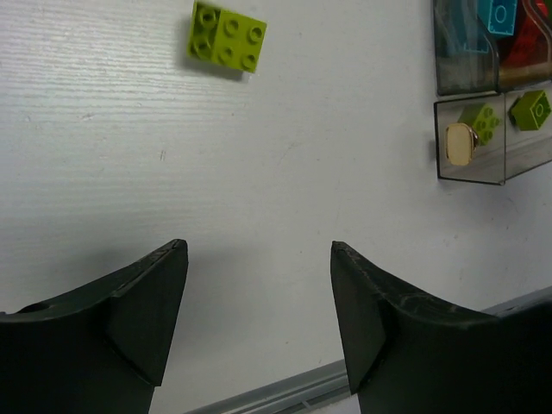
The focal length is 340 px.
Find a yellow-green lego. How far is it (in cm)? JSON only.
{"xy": [227, 38], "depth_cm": 20.9}
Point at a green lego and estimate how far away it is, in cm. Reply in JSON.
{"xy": [530, 111], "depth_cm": 36.5}
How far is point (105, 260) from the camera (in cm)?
22.1
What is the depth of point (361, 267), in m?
0.109
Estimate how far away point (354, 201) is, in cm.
30.6
